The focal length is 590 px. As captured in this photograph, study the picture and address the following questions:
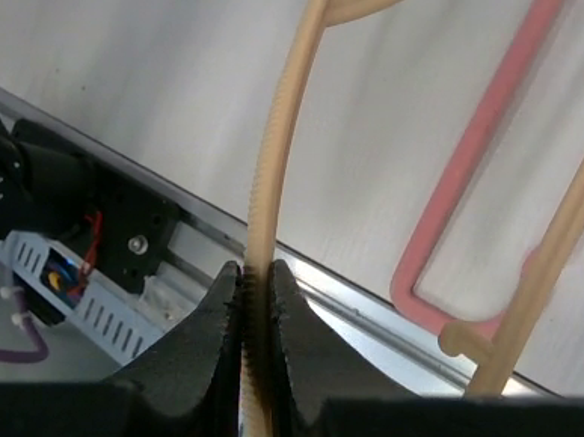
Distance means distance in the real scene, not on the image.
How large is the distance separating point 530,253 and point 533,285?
0.053 ft

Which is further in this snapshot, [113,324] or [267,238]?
[113,324]

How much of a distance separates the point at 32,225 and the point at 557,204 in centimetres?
32.7

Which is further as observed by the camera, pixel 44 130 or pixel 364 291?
pixel 44 130

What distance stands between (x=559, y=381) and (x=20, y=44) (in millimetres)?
503

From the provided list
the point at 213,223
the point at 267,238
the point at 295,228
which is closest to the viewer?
the point at 267,238

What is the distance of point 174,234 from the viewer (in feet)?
1.338

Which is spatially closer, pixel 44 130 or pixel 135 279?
pixel 135 279

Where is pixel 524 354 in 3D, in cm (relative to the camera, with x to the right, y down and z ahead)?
(11.3, 6.6, 29.3)

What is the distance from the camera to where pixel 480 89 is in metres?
0.318

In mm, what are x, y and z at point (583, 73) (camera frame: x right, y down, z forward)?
(145, -72, 294)

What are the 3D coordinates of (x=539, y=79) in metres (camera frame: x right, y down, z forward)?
(0.127, -0.072, 0.303)

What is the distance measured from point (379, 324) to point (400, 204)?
0.223 feet

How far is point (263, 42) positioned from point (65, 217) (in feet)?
0.616

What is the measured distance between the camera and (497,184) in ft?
1.011

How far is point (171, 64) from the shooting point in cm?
42.9

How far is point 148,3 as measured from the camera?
44.9 centimetres

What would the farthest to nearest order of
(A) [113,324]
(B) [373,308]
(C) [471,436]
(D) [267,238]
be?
(A) [113,324] > (B) [373,308] > (D) [267,238] > (C) [471,436]

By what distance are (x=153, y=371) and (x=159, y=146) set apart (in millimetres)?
359

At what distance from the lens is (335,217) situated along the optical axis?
1.151 ft

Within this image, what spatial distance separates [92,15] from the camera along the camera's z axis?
1.571 ft

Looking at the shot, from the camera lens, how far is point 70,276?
1.462ft

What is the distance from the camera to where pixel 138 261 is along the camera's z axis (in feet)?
1.342
